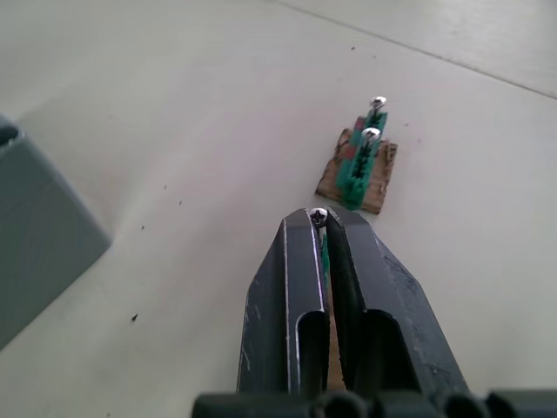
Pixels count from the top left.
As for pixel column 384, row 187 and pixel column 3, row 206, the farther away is pixel column 384, row 187.
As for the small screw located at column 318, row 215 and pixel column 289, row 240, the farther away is the small screw located at column 318, row 215.
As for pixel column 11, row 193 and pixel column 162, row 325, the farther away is pixel column 162, row 325.
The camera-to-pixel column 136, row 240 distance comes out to 125 mm.
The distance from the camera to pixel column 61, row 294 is 116 mm.
